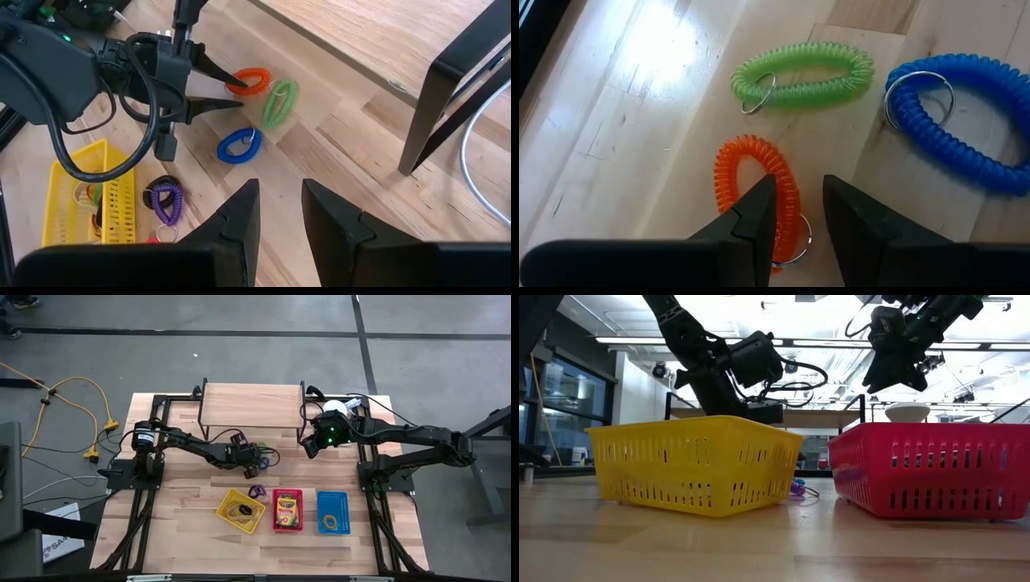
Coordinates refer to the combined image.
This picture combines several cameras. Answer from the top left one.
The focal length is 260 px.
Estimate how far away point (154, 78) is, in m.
0.22
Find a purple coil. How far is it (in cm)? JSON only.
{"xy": [164, 203], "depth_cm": 33.5}
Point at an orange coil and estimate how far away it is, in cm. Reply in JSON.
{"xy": [252, 79], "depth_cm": 34.5}
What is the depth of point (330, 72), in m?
0.30
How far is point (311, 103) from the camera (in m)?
0.30
